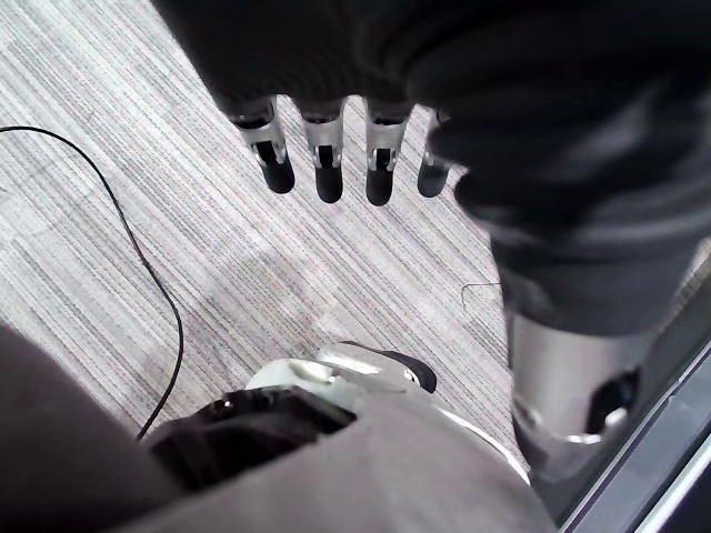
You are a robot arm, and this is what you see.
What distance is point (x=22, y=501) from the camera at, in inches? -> Around 2.6 inches.
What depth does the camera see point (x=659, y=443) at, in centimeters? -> Around 50.4 centimeters.
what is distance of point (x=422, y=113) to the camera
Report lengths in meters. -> Around 0.658 meters.
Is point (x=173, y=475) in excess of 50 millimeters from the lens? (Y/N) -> Y.
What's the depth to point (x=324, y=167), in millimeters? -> Around 175 millimeters.
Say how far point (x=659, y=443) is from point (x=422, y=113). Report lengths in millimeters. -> Around 674 millimeters.
